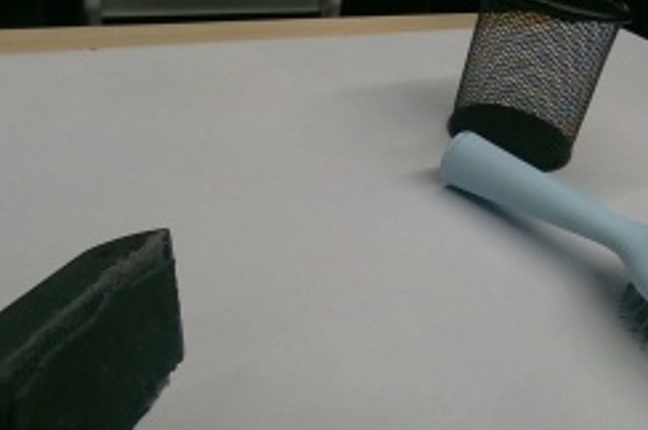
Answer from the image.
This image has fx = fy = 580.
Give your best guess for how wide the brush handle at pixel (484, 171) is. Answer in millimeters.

21 millimeters.

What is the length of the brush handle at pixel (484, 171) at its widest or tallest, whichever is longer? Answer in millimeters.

103 millimeters.

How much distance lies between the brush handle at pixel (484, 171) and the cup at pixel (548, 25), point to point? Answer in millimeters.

85 millimeters.

